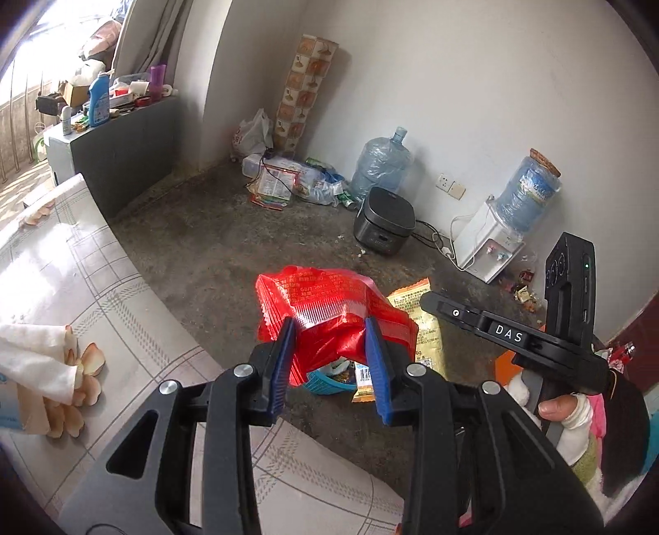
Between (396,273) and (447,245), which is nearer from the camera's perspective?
(396,273)

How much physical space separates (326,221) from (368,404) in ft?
2.698

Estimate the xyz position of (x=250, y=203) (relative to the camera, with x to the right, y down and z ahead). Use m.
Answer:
(-0.372, -0.268, 1.098)

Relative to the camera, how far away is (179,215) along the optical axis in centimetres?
89.9

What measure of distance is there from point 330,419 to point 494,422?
26.52 inches

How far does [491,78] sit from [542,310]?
1.601 meters

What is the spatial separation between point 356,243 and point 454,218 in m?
0.750

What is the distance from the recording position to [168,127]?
2.833ft

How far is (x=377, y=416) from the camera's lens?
640 millimetres

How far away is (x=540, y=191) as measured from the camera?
2.973 feet

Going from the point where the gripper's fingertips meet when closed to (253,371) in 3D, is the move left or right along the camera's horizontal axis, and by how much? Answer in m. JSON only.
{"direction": "left", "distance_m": 0.026}

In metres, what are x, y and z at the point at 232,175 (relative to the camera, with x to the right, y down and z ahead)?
(-0.518, -0.447, 1.197)

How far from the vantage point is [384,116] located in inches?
48.64

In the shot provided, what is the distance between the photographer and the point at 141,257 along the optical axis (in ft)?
2.325

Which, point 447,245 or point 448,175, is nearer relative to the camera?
point 448,175

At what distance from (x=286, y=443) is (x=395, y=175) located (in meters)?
1.264

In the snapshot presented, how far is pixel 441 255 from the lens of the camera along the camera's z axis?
4.447 feet

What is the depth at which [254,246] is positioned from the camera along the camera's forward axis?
0.933 metres

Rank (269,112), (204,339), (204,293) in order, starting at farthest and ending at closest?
(269,112), (204,293), (204,339)

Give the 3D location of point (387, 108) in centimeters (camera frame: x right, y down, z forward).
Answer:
(31.3, -85.5, 119.9)

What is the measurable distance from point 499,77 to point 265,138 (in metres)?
1.355

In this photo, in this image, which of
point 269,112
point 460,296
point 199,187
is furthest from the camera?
point 269,112

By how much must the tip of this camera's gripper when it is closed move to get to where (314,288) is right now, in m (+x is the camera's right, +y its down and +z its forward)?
(-0.009, -0.020, 0.004)

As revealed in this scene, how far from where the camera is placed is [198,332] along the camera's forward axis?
637 mm

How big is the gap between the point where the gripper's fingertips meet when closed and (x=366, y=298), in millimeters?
24

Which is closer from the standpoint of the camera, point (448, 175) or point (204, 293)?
point (204, 293)

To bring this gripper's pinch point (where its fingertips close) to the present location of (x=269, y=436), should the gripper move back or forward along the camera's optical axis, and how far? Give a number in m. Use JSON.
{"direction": "forward", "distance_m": 0.026}
